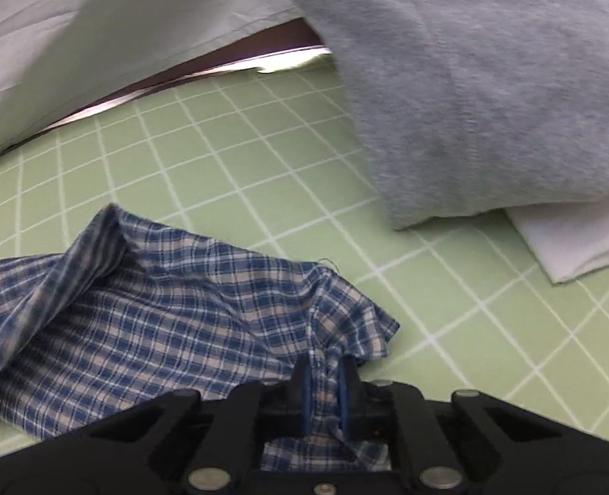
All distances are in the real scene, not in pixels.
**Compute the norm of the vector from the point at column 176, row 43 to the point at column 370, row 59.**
Around 205 mm

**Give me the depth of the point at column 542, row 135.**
Around 161 mm

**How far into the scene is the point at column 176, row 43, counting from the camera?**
Around 301 mm

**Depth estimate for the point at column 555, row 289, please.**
Around 205 mm

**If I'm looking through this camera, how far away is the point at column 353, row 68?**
Around 194 mm

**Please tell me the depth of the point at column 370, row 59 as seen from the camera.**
Around 183 mm

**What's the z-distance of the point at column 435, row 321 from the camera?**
Around 190 mm

